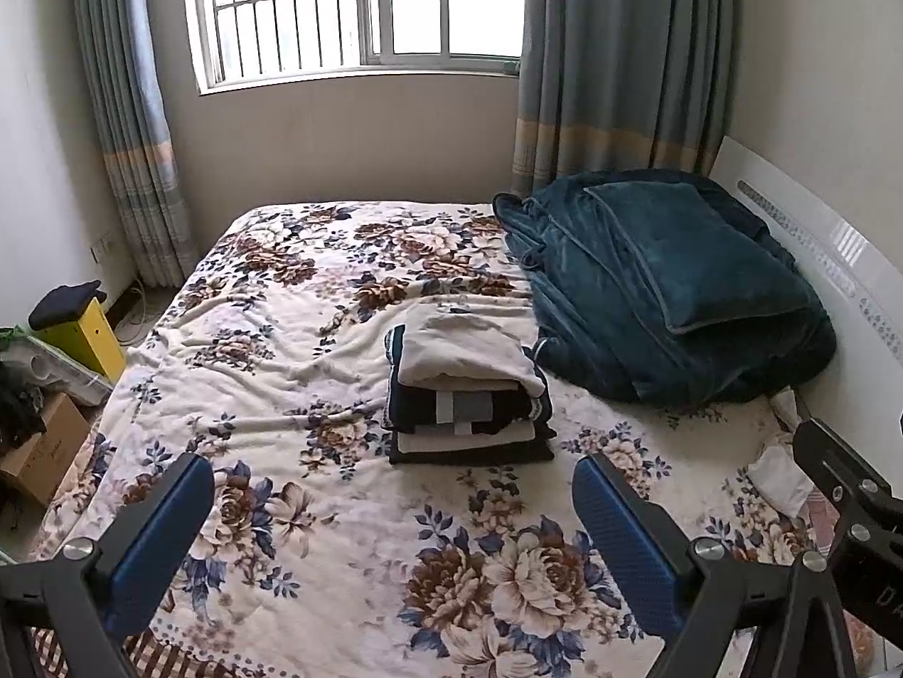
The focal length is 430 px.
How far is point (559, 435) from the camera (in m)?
0.788
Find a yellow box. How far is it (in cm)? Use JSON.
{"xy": [89, 341], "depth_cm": 139.1}
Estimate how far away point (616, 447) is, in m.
0.746
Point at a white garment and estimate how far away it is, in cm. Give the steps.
Position in the image: (452, 343)
Endpoints: (403, 342), (532, 361)
Span in the image = sqrt((532 - 403)**2 + (361 - 342)**2) = 130 px
Actual span ~ 22.6 cm
Distance from the camera = focal length * actual span / span in the image = 430 * 22.6 / 130 = 74.8 cm
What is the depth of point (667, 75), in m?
1.113
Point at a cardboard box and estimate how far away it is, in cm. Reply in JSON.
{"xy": [38, 466], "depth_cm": 103.8}
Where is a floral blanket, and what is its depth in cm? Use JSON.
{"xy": [358, 610], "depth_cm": 54.3}
